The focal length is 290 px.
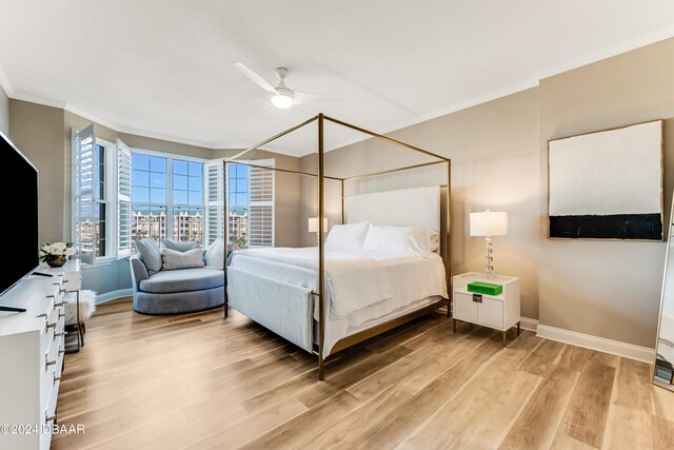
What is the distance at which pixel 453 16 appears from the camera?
2154 mm

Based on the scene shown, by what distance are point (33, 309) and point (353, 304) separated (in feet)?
6.21

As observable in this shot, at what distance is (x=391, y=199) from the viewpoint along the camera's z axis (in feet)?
14.2

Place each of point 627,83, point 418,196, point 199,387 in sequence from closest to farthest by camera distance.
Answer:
point 199,387 → point 627,83 → point 418,196

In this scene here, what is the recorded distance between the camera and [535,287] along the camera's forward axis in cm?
315

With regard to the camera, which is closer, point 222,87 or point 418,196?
point 222,87

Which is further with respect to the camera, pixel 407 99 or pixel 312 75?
pixel 407 99

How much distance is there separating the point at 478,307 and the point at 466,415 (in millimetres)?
1392

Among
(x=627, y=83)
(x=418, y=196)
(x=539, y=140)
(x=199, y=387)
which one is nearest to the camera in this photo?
(x=199, y=387)

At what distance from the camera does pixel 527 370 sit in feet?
7.66

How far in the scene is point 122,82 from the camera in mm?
3123

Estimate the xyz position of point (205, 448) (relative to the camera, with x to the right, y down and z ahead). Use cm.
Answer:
(-69, 118, 153)

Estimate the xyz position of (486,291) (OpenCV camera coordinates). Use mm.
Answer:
(1494, 665, 2898)

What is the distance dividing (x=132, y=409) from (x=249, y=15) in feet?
9.21

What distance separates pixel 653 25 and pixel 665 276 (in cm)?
199

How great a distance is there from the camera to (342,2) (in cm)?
201

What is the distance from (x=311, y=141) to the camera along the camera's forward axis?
540 cm

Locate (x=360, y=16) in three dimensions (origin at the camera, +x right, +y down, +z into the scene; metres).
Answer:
(0.18, -1.54, 2.14)

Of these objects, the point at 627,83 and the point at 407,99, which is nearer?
the point at 627,83

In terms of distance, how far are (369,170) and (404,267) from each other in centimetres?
239

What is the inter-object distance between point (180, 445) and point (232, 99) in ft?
11.2

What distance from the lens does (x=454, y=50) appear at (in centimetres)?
256

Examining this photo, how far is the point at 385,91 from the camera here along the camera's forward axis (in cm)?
335
